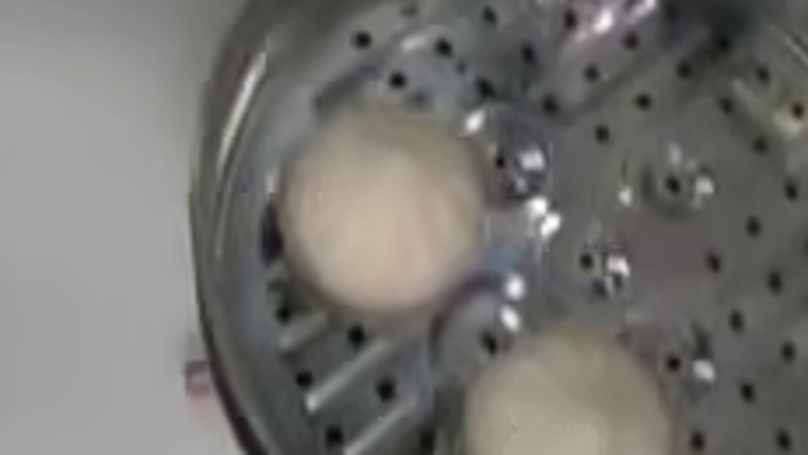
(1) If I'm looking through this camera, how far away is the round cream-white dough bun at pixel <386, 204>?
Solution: 0.397 m.
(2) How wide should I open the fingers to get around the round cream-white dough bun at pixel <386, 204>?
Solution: 0.074 m.
